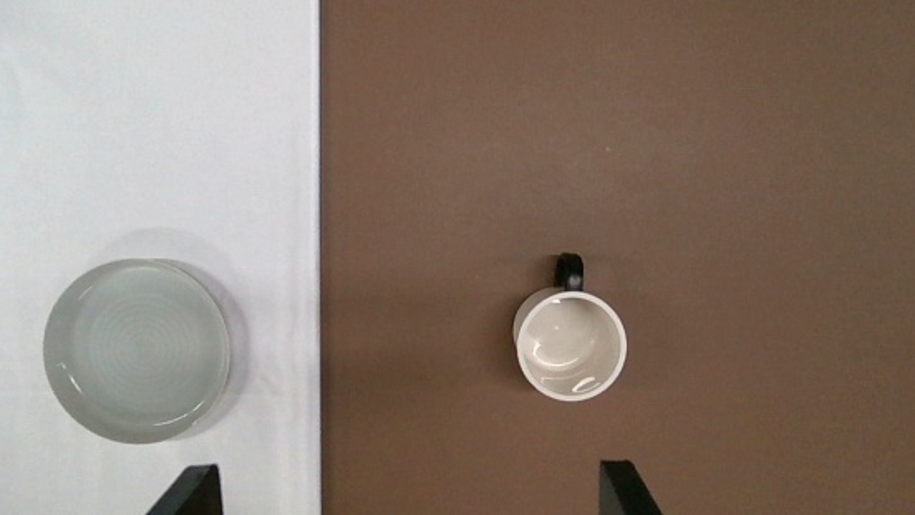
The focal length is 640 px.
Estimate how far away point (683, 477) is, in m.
0.64
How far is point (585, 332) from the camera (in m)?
0.63
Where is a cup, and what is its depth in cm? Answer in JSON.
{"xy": [569, 333], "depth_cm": 63.2}
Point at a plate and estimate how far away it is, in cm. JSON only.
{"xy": [138, 353], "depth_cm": 63.8}
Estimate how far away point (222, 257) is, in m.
0.64
